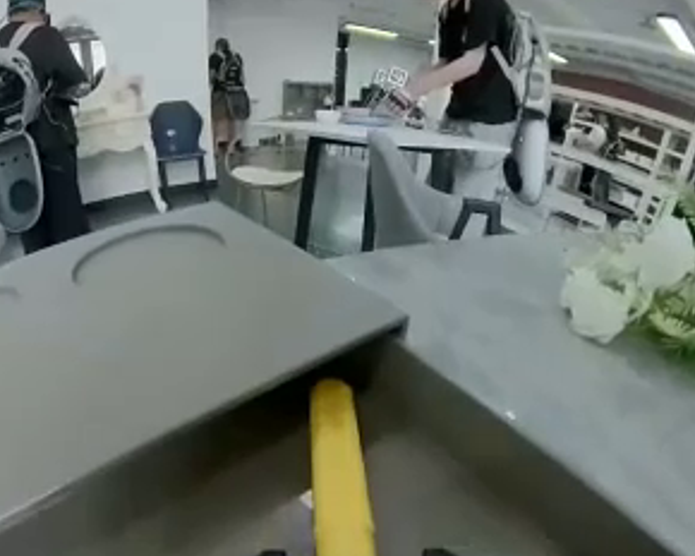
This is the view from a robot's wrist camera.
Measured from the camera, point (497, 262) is 0.328 m away.
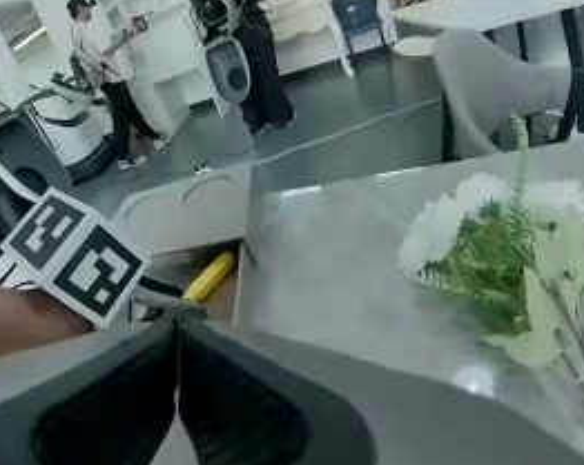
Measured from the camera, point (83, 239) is 0.204 m away.
